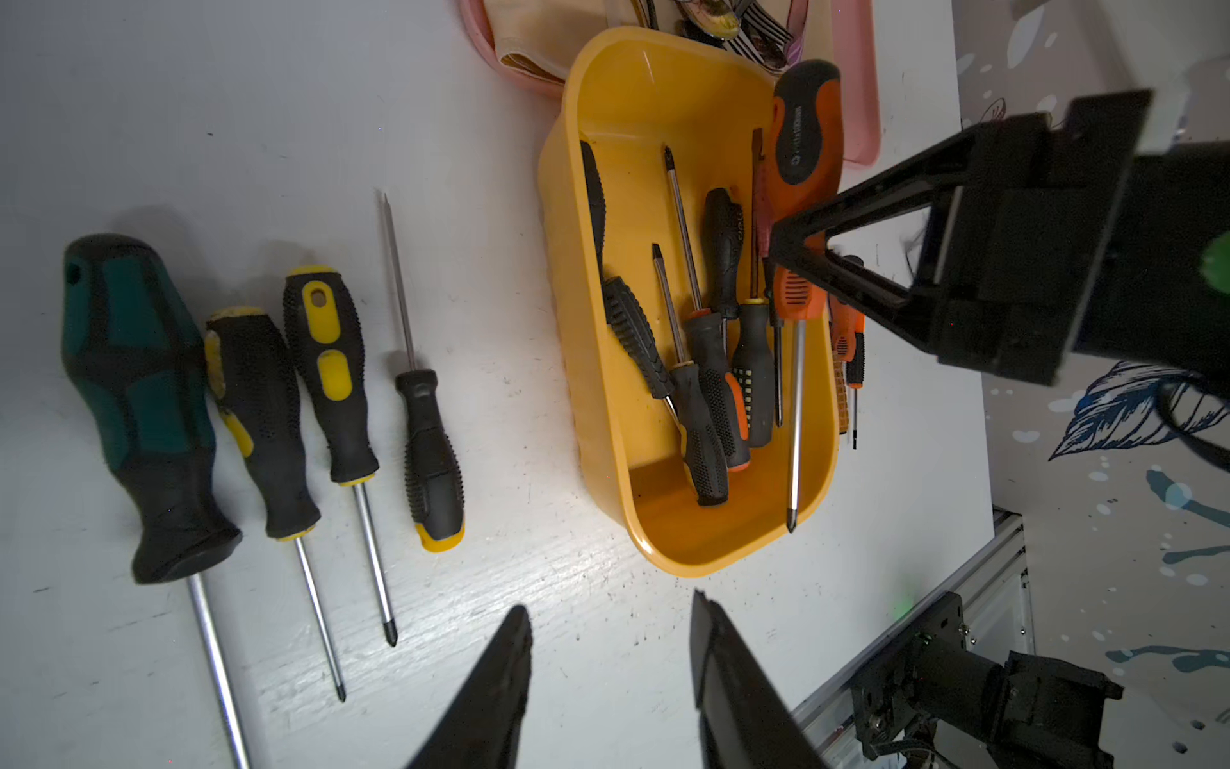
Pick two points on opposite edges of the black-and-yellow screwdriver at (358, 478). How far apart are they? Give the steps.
Physical size: about 15.3 cm
Edge pixels: (307, 266), (397, 637)
Size in the image = sqrt((397 - 307)^2 + (637 - 266)^2) = 382 px
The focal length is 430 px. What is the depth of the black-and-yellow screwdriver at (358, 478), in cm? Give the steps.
Distance from the camera = focal length * physical size / size in the image = 430 * 15.3 / 382 = 17.2 cm
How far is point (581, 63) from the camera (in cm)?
17.9
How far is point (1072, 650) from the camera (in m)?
0.573
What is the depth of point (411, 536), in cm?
20.1
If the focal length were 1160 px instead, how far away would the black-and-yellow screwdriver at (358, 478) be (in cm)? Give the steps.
Distance from the camera = focal length * physical size / size in the image = 1160 * 15.3 / 382 = 46.5 cm
